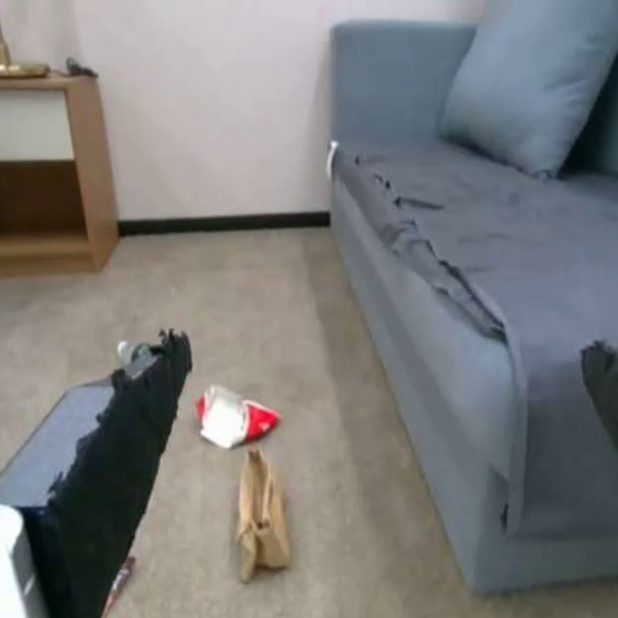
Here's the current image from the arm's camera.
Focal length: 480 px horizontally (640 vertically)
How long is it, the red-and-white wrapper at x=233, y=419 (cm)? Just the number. 14.5
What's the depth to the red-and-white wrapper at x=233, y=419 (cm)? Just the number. 92.9
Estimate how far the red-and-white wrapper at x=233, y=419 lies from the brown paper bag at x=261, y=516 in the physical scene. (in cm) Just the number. 23.0
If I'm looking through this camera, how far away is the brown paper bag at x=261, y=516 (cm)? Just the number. 74.0
